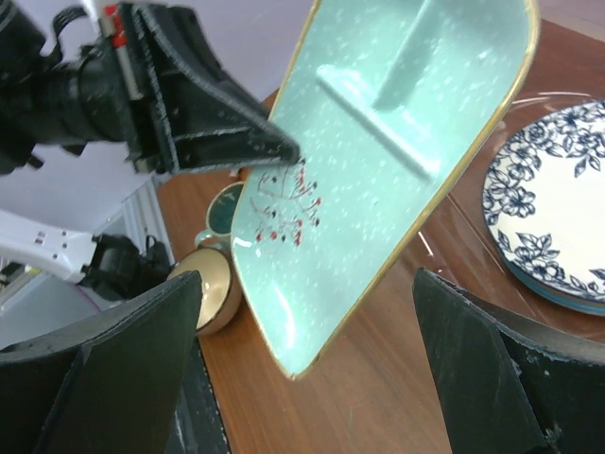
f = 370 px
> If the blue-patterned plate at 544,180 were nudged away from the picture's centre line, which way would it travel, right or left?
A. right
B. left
A.
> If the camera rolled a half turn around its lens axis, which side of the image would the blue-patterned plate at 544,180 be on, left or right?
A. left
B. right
A.
